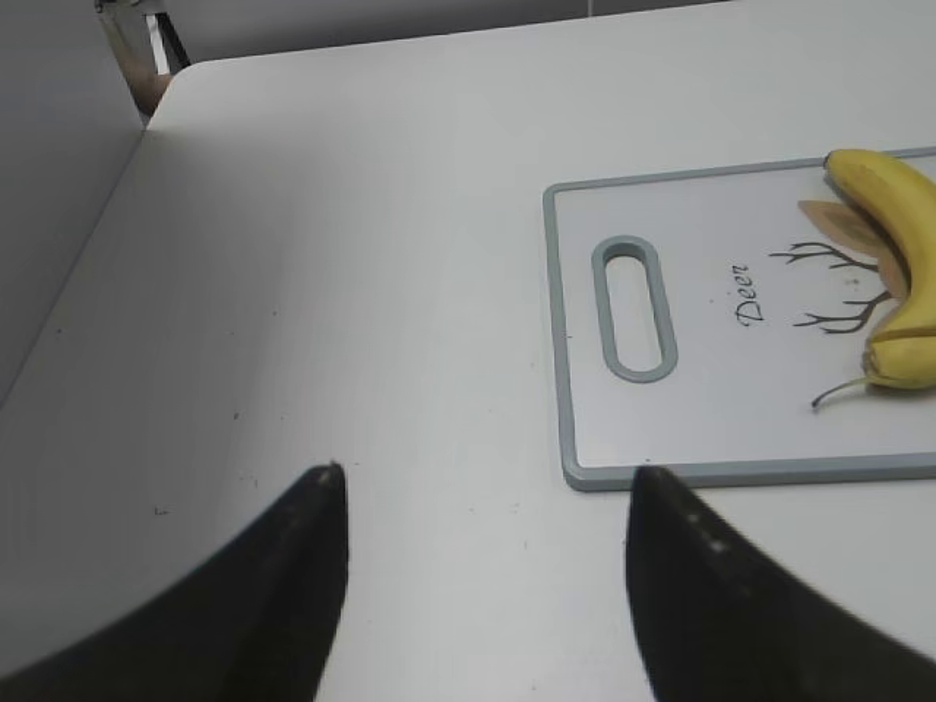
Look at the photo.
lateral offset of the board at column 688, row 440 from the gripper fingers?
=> The off-center distance of the board at column 688, row 440 from the gripper centerline is 0.103 metres to the right.
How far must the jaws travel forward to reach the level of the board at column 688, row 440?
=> In the gripper's forward direction, the gap from the tips to the board at column 688, row 440 measures 0.215 metres.
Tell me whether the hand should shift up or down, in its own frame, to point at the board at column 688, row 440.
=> In the gripper frame, the vertical direction toward the board at column 688, row 440 is down.
